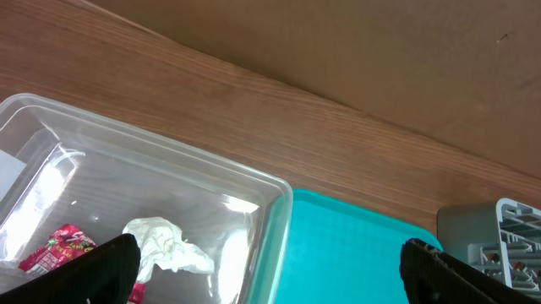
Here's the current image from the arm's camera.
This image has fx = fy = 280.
Is the spot at [374, 116] more remote from the camera than the spot at [101, 103]?
yes
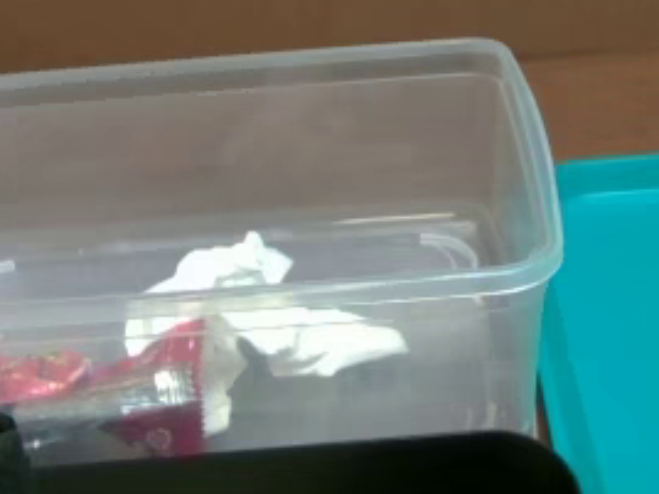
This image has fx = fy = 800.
Is the spot at [200, 478] more remote from the camera than the spot at [303, 111]?
no
